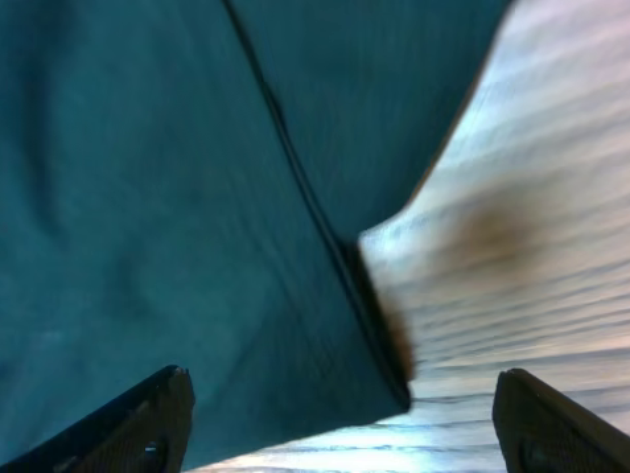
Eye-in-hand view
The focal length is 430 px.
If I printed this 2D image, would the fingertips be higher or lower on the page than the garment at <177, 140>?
lower

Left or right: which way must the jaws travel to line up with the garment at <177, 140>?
left

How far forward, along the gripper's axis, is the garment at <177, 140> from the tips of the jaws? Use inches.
about 2.6 inches

